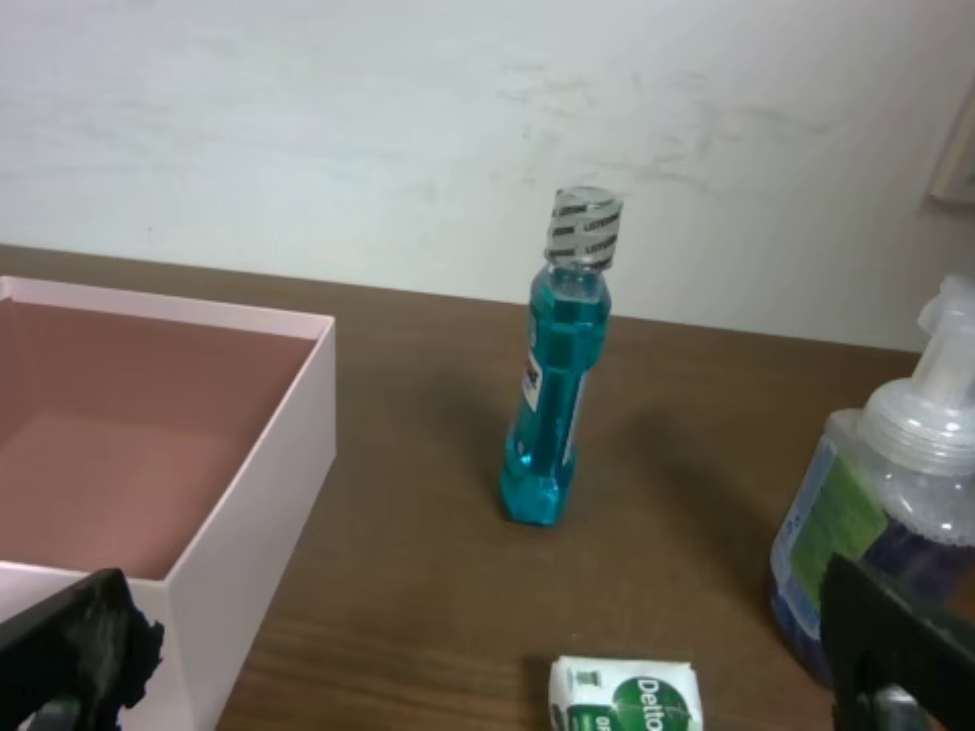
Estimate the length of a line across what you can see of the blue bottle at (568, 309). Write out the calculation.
True size: about 17.6 cm
Opposite edges: (533, 522), (589, 187)
Size in pixels = sqrt((589 - 533)^2 + (522 - 187)^2) = 340 px
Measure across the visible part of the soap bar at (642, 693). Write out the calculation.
True size: about 5.4 cm
Opposite edges: (549, 693), (697, 693)
Size in pixels = 697 - 549 = 148 px
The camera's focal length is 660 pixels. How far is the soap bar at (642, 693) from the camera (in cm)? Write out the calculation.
Distance = focal length * true size / size in pixels = 660 * 5.4 / 148 = 24.1 cm
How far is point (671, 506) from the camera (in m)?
0.39
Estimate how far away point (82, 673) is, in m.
0.08
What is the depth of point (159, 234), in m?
0.64
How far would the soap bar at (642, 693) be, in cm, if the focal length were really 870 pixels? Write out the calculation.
Distance = focal length * true size / size in pixels = 870 * 5.4 / 148 = 31.7 cm
